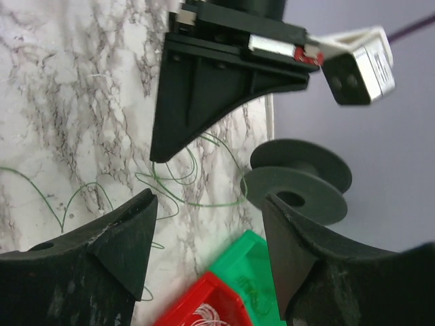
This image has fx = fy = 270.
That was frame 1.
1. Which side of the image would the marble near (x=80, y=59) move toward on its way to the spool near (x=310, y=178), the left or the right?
right
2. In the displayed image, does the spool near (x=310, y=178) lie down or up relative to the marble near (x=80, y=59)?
down
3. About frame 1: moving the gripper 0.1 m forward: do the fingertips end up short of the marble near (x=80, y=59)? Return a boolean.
true
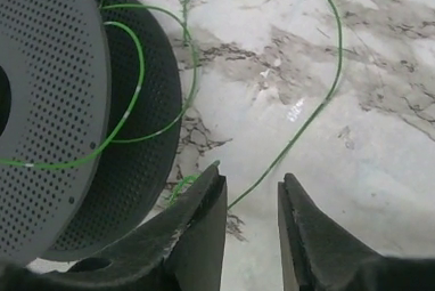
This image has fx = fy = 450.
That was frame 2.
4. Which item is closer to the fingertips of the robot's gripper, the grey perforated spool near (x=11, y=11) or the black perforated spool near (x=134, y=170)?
the black perforated spool
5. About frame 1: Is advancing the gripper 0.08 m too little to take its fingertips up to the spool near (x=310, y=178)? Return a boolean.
true
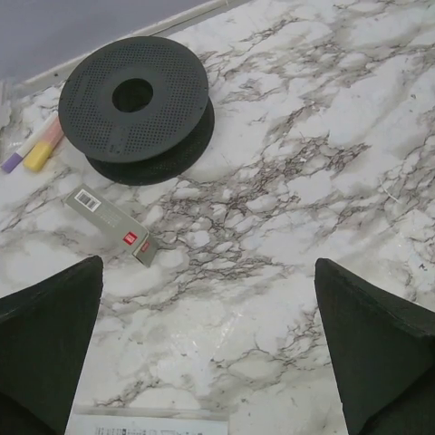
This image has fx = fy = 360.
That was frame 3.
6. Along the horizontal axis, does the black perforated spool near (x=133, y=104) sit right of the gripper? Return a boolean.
false
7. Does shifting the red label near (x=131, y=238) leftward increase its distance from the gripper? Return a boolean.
true
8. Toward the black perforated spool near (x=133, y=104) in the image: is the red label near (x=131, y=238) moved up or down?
up
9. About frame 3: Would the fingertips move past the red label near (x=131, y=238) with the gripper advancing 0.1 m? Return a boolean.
false
